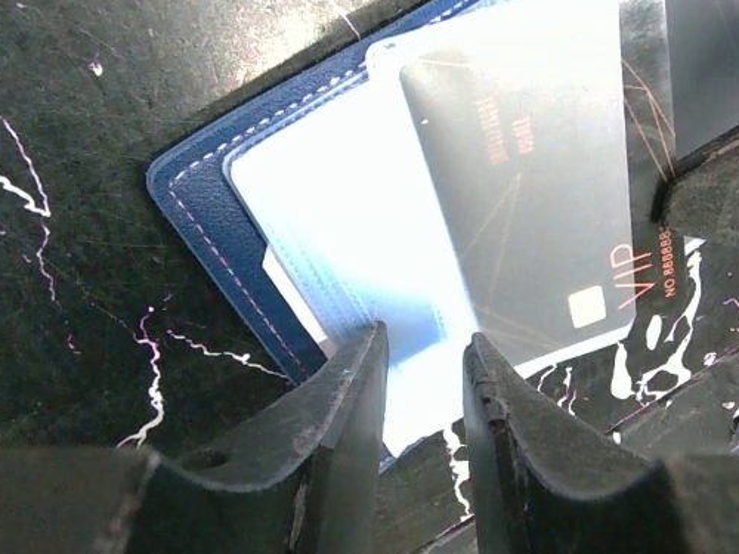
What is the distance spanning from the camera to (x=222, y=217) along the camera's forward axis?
0.12 meters

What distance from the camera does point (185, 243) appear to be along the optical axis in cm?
12.8

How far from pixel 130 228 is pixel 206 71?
0.03 metres

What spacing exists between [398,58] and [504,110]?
0.03 metres

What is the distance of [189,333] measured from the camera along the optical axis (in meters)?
0.14

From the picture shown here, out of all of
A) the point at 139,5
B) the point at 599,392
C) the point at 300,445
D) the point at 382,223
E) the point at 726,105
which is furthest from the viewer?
the point at 599,392

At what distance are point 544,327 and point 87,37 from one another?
12.0 centimetres

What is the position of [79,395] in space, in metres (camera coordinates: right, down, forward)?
(-0.057, 0.023, 0.133)

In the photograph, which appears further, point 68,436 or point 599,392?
point 599,392

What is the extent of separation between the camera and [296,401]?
0.10m

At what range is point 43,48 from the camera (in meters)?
0.10

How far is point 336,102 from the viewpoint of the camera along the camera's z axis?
0.12 m

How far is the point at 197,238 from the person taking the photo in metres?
0.12

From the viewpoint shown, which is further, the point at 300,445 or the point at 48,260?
the point at 48,260

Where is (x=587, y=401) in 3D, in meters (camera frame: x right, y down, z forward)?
(0.073, 0.042, 0.209)

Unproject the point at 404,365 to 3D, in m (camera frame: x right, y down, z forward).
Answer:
(0.009, 0.021, 0.156)

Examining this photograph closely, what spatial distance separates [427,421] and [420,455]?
0.02 meters

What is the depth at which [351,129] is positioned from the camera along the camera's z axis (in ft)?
0.40

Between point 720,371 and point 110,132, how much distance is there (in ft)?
0.77

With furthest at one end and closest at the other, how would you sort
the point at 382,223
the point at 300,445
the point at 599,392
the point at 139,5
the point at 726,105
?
the point at 599,392, the point at 726,105, the point at 382,223, the point at 139,5, the point at 300,445

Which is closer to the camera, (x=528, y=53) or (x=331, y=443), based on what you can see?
(x=331, y=443)

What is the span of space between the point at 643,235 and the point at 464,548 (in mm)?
125

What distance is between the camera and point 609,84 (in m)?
0.14
